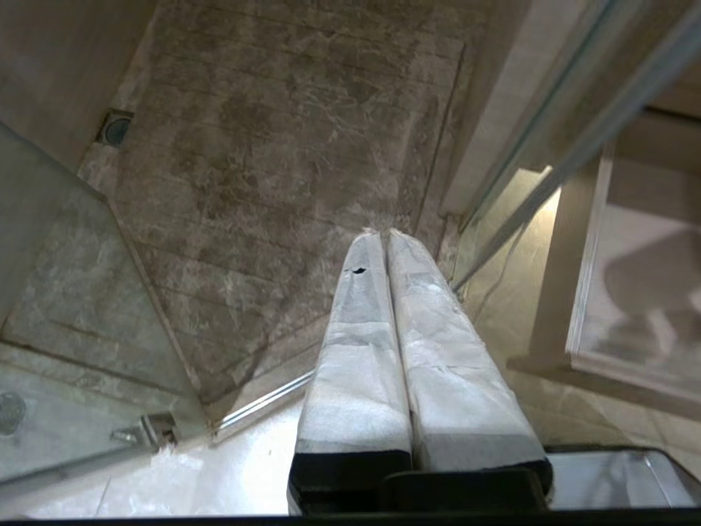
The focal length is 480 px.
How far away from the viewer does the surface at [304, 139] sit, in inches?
I'd estimate 40.9 in.
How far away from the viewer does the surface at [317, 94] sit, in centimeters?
Close to 107.0 cm.
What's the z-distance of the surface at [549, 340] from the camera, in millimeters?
About 641 mm from the camera.
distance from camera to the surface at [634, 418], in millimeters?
It's about 906 mm away.
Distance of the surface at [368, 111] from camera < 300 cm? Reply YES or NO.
YES
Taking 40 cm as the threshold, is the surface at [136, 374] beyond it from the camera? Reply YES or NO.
YES
